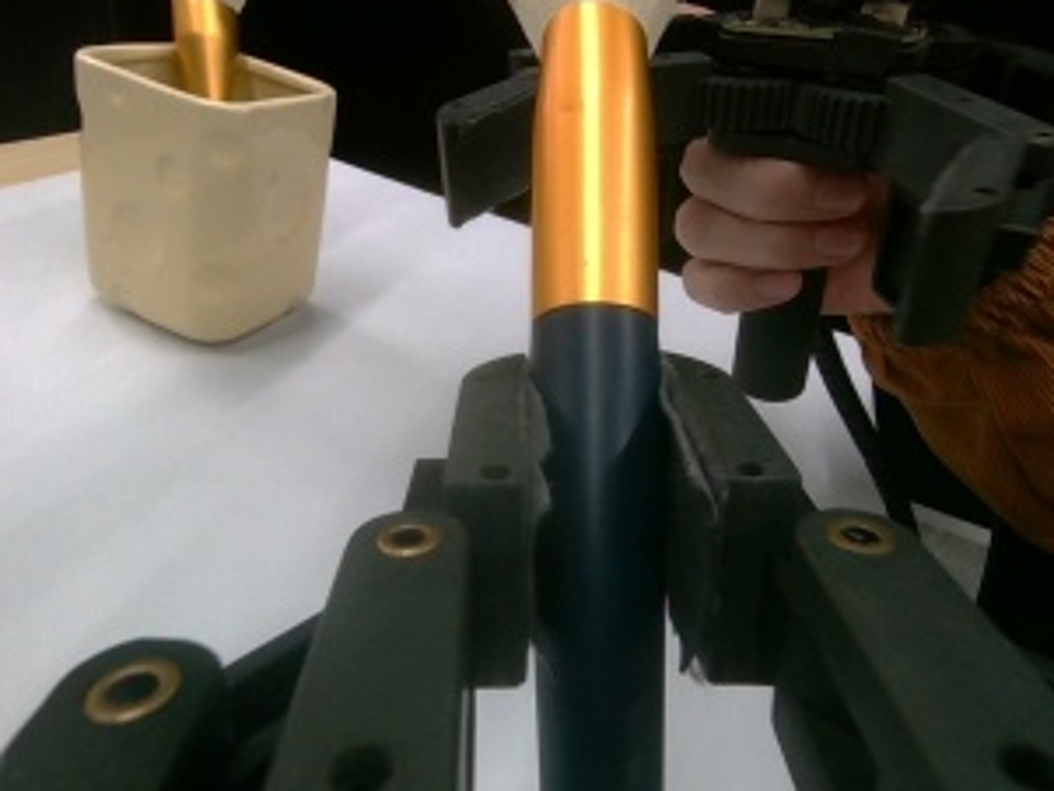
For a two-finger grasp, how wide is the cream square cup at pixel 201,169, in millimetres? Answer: 95 millimetres wide.
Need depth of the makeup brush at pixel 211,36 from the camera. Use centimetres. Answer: Roughly 32.7 centimetres.
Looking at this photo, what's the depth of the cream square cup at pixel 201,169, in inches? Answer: The camera is 11.2 inches from the cream square cup at pixel 201,169.
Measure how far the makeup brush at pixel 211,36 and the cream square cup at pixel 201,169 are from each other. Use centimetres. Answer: Somewhere around 8.1 centimetres.
